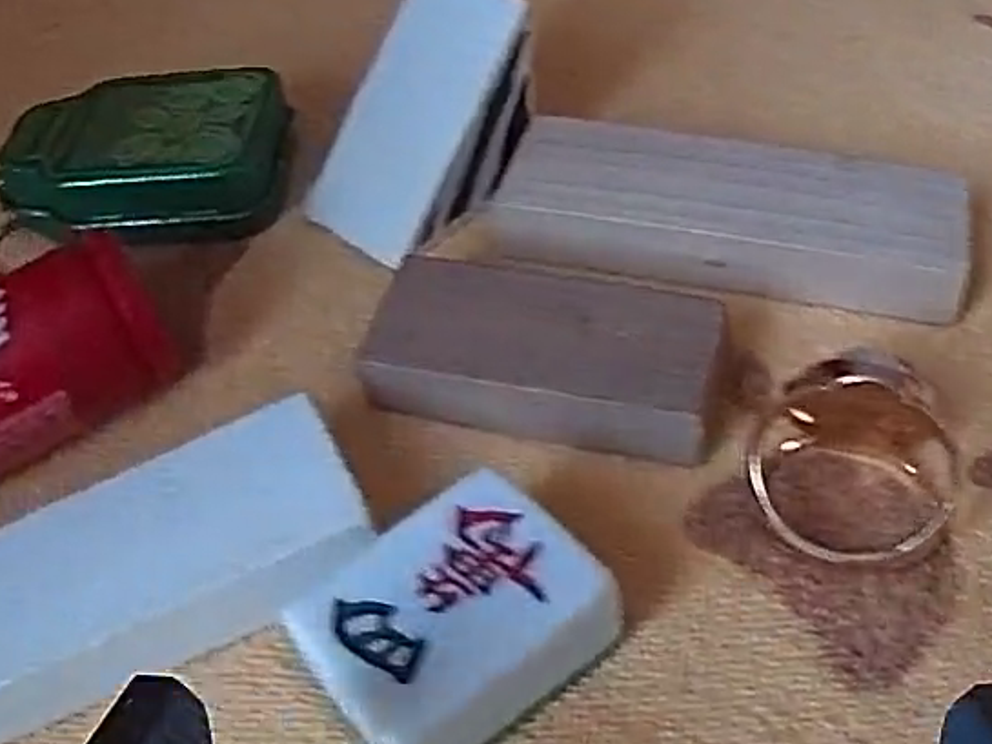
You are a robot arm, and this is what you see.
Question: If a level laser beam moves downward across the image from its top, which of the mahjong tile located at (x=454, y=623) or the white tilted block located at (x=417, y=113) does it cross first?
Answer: The white tilted block

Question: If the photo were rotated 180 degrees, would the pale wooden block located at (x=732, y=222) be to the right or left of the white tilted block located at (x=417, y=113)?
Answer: Left

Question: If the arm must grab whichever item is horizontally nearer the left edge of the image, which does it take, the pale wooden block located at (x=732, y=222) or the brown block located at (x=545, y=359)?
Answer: The brown block

